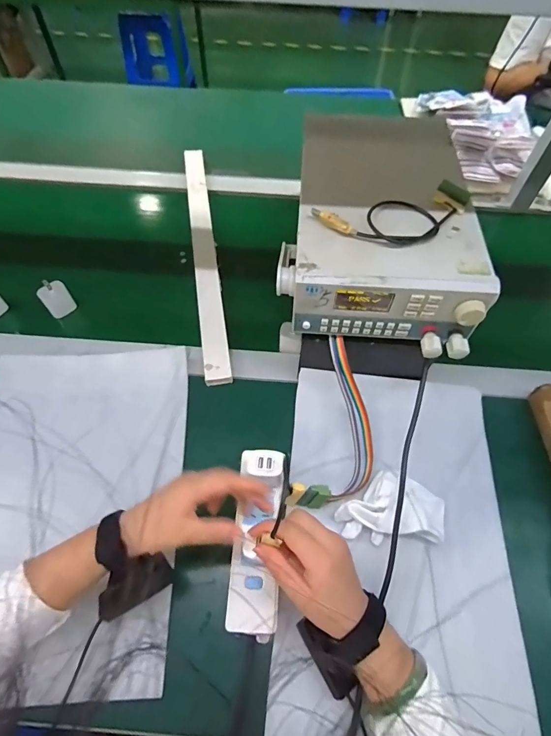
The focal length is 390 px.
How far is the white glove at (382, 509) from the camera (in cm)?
46.5
